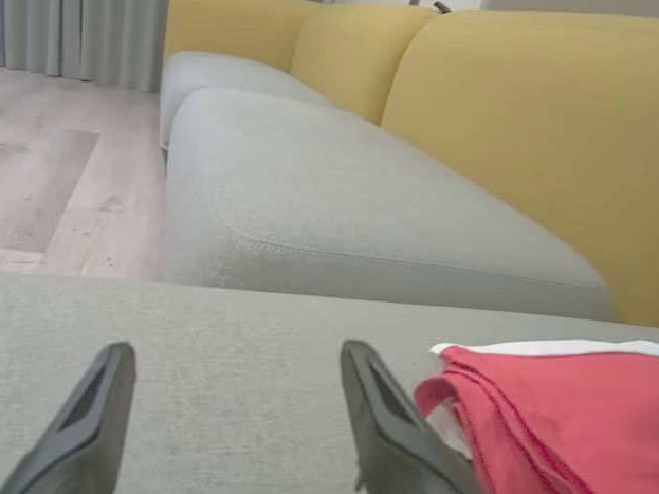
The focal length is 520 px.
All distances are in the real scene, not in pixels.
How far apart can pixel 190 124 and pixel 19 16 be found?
8.714 feet

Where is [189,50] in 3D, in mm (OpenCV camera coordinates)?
(-723, -1014, 2721)

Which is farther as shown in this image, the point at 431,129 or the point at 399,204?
the point at 431,129

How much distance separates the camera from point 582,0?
145.4cm

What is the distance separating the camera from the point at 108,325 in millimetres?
271

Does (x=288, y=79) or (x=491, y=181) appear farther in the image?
(x=288, y=79)

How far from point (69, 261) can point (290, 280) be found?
710mm

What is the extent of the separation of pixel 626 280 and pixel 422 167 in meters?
0.36

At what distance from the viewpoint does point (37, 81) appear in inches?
111.26

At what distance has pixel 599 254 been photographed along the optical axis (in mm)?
833

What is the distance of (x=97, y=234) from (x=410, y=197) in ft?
2.71

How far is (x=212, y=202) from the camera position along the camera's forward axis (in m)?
0.65

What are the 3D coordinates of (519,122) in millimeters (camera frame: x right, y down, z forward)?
(345, -227, 1071)

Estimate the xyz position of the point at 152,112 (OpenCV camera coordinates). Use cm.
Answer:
(-92.8, -71.1, 270.9)

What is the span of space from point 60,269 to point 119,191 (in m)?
0.56

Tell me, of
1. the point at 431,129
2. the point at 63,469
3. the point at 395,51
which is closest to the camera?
the point at 63,469

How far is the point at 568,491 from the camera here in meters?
0.20

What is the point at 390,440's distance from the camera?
0.267ft

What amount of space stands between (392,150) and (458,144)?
8.97 inches

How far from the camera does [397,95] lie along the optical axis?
159.5 centimetres

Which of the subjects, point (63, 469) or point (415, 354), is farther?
point (415, 354)

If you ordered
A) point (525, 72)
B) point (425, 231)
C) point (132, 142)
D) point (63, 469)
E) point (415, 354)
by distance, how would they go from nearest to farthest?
point (63, 469) → point (415, 354) → point (425, 231) → point (525, 72) → point (132, 142)

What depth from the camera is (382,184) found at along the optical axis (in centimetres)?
77.9
